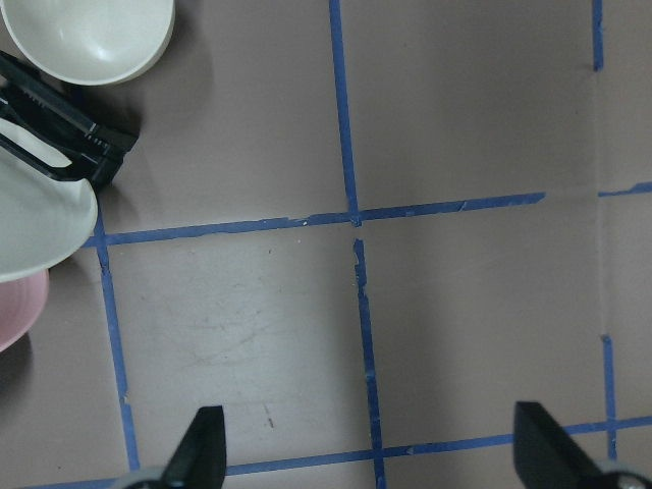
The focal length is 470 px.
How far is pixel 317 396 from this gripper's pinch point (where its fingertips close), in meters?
0.325

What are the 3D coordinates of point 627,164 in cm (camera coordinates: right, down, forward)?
(28.9, -7.9, 45.6)

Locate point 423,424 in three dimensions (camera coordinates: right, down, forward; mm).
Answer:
(96, 180, 478)

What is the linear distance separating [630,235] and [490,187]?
148 millimetres

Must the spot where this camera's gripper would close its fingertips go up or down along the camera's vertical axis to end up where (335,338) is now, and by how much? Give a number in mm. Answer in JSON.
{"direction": "down", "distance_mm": 34}

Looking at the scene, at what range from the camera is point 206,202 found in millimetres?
447

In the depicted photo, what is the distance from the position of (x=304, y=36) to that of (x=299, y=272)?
22.0 cm

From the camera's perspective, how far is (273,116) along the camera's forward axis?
0.441 meters

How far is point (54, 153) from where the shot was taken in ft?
1.380

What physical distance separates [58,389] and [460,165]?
446 mm

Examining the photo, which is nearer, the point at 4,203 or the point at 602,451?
the point at 4,203

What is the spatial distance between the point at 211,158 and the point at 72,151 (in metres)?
0.118

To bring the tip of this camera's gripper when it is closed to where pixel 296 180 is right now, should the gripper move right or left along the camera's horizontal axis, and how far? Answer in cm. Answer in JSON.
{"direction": "left", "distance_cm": 4.3}

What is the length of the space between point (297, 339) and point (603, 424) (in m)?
0.327

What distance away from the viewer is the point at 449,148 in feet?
1.477

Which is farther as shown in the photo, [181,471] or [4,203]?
[4,203]

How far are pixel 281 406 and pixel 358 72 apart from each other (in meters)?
0.331

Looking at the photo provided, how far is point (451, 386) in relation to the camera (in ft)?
1.557

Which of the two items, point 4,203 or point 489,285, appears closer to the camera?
point 4,203

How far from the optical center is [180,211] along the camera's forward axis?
447mm

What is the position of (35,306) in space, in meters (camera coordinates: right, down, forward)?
(-0.242, 0.049, 0.389)

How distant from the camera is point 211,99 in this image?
438 millimetres

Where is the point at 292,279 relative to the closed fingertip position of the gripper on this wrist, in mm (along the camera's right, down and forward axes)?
(-47, -25, 298)

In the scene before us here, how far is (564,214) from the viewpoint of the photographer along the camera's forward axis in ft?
1.507

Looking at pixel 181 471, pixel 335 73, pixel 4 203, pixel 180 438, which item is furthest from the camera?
pixel 180 438

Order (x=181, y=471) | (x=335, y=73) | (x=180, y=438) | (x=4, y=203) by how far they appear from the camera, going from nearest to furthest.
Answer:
1. (x=181, y=471)
2. (x=4, y=203)
3. (x=335, y=73)
4. (x=180, y=438)

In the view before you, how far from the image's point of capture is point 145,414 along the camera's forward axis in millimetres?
466
